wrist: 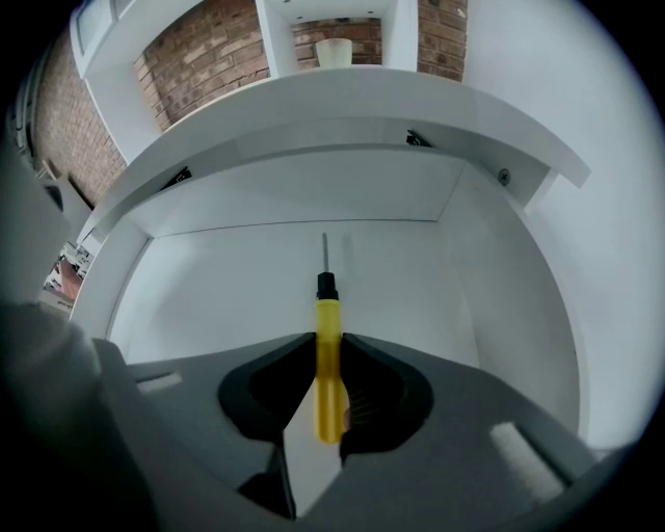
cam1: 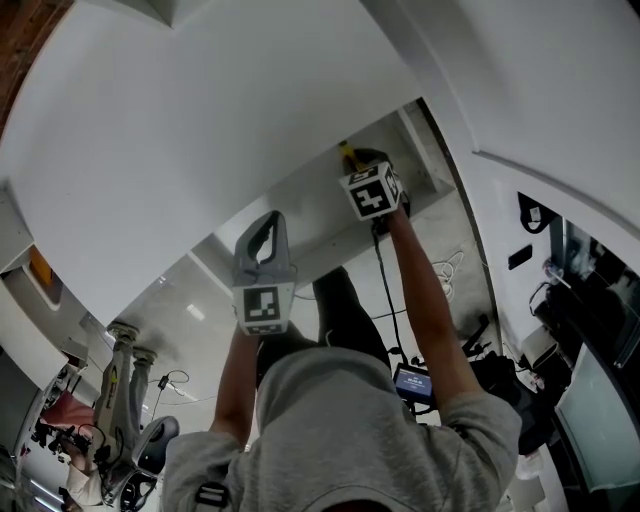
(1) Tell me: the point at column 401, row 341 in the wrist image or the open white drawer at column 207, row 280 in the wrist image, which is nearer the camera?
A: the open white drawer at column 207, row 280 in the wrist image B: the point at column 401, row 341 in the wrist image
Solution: B: the point at column 401, row 341 in the wrist image
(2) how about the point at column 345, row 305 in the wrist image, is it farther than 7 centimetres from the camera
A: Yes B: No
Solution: A: Yes
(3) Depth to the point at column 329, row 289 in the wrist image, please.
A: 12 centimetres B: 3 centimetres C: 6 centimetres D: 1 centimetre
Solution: A: 12 centimetres
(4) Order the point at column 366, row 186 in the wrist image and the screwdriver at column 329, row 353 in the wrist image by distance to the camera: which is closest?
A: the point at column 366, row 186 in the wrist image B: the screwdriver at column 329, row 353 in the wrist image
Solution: B: the screwdriver at column 329, row 353 in the wrist image
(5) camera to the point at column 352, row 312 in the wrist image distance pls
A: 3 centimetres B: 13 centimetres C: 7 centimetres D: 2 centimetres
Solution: B: 13 centimetres
